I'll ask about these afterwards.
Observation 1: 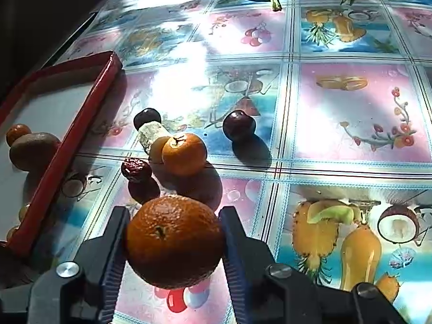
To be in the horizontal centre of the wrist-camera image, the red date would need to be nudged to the right.
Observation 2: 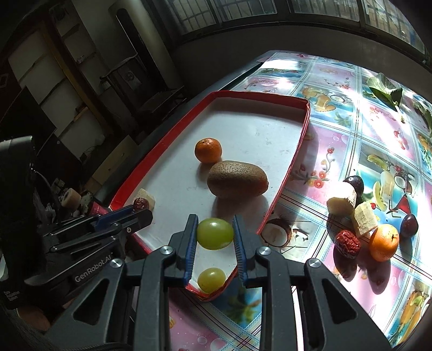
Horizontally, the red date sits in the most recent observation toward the right.
